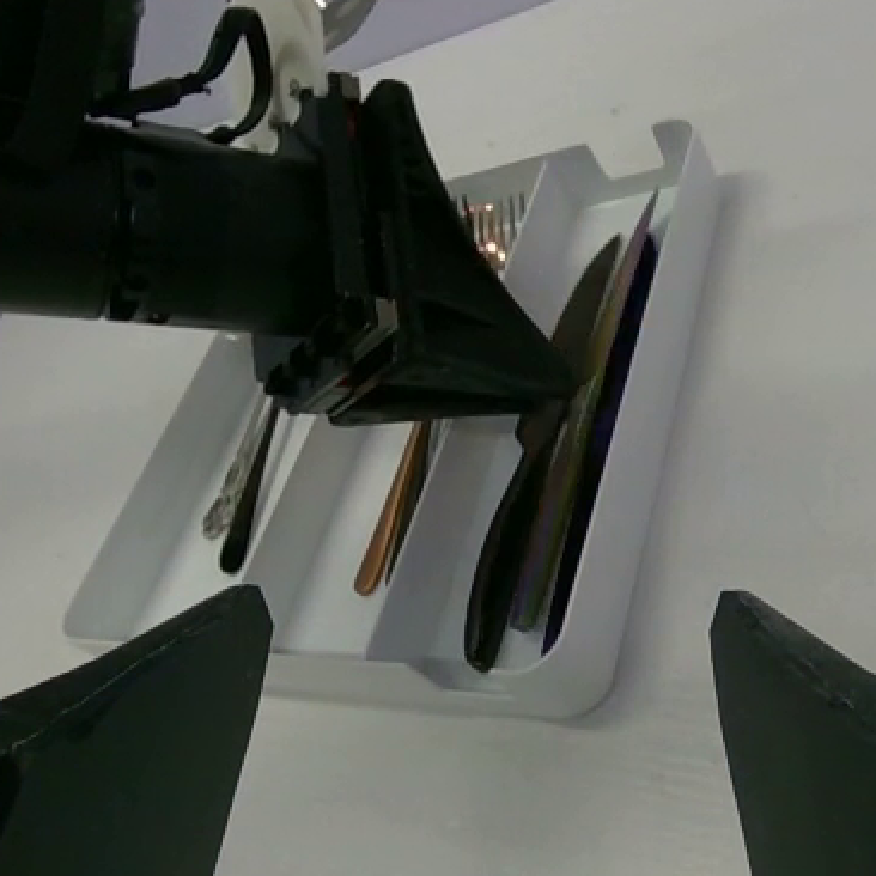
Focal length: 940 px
- Which side of the fingers is the tray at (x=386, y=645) on, and how far over? Roughly is fine.
- It's 43mm to the left.
- How much more forward travel do the fingers need to be level with the dark handle at (x=496, y=573)? Roughly is fine.
- 122mm ahead.
- The tray: how far in front of the fingers, along the direction the hand points? Roughly is fine.
- 92mm in the pointing direction.
